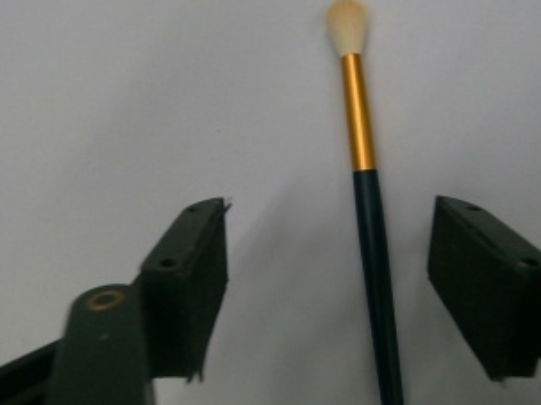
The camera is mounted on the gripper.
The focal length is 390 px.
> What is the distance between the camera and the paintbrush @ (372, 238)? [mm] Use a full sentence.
The paintbrush @ (372, 238) appears at a camera distance of 114 millimetres.
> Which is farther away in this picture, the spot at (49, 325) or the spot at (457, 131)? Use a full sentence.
Of the spot at (49, 325) and the spot at (457, 131), the more distant from the viewpoint is the spot at (49, 325).
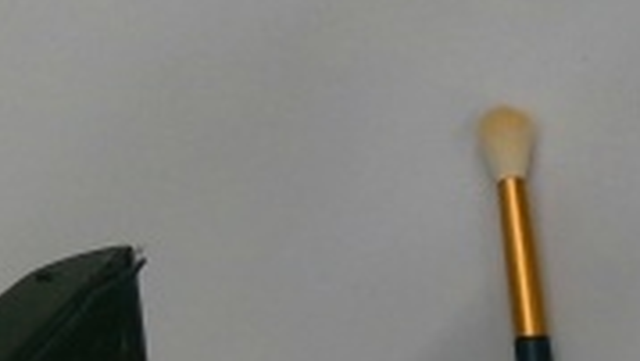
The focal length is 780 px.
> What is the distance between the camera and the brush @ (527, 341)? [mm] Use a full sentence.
The brush @ (527, 341) appears at a camera distance of 157 millimetres.
